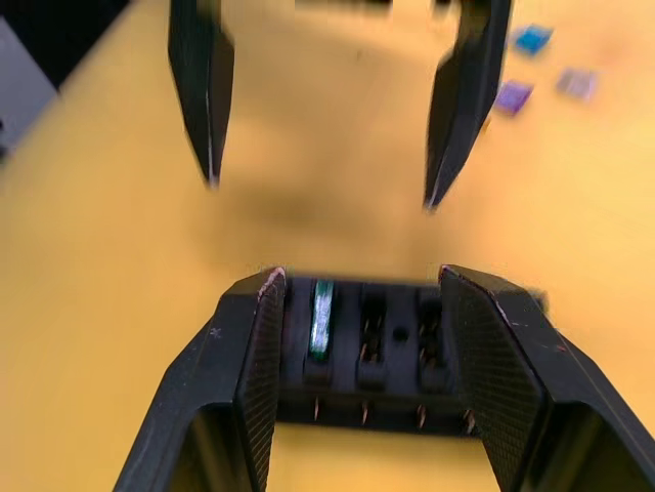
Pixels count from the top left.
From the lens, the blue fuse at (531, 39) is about 21.6cm away.
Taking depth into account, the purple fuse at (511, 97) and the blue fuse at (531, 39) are 5.1cm apart.
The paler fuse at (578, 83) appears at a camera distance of 21.0cm.
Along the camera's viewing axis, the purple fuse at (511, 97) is 19.4cm out.
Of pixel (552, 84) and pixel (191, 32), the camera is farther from pixel (552, 84).
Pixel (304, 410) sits 12.4cm from the camera.
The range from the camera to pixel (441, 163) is 12.5cm.
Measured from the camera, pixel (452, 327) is 9.7cm away.
